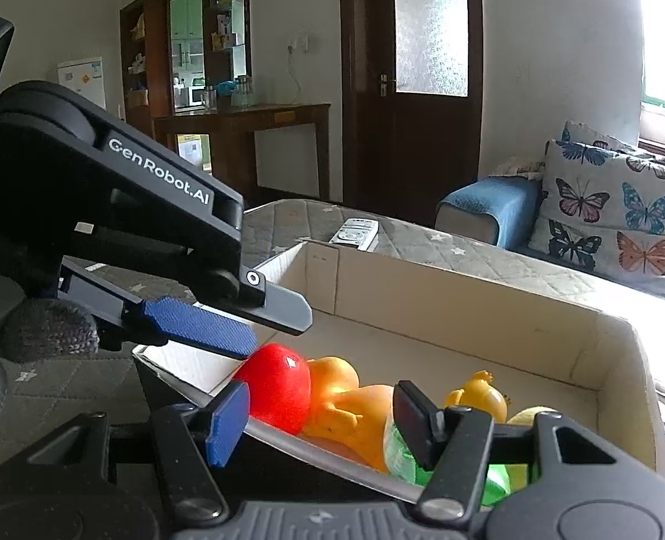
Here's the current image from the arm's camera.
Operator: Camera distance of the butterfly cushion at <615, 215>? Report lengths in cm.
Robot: 121.3 centimetres
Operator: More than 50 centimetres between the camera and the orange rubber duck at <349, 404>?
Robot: No
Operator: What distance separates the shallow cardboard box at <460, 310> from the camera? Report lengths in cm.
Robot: 30.2 centimetres
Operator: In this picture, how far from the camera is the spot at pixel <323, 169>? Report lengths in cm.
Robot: 253.2 centimetres
